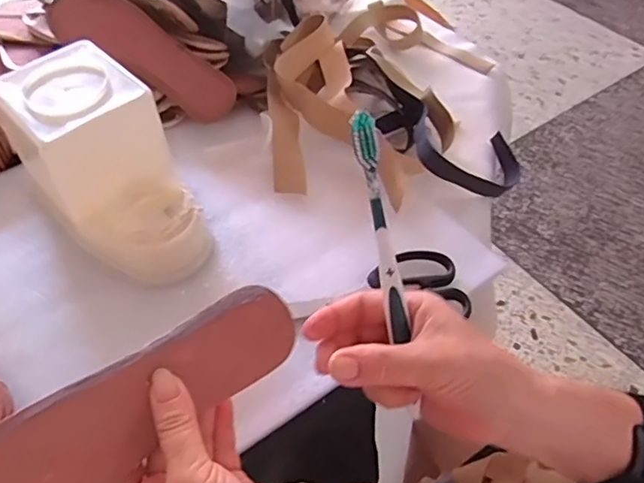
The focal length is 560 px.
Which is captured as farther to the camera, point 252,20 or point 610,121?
point 610,121

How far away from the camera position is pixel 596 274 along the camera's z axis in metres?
1.331

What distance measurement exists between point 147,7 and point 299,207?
27.4 cm

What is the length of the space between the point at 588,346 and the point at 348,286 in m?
0.954

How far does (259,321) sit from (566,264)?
119.5 cm

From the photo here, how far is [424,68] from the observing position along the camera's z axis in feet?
2.171

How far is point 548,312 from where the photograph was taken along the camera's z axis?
1.264 metres

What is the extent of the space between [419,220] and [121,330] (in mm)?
271

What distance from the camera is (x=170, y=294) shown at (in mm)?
446

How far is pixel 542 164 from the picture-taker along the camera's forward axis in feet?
5.049

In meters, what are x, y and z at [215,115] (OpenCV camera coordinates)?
(-0.107, -0.126, 0.565)

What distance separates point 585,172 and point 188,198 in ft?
4.374

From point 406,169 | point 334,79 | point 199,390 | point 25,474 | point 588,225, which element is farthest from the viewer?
point 588,225

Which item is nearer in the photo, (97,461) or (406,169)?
(97,461)

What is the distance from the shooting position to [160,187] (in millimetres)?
468

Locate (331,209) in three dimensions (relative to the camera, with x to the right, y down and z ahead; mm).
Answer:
(8, -28, 503)

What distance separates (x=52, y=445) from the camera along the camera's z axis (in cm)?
26.5

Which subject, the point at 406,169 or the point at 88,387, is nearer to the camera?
the point at 88,387

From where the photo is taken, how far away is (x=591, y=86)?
1742 mm

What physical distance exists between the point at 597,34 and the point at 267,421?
1.928 metres

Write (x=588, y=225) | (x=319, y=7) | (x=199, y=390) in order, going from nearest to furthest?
(x=199, y=390) → (x=319, y=7) → (x=588, y=225)

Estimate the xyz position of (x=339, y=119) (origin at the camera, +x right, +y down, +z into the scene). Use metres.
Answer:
(0.015, -0.113, 0.528)

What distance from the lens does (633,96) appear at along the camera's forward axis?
1711 mm
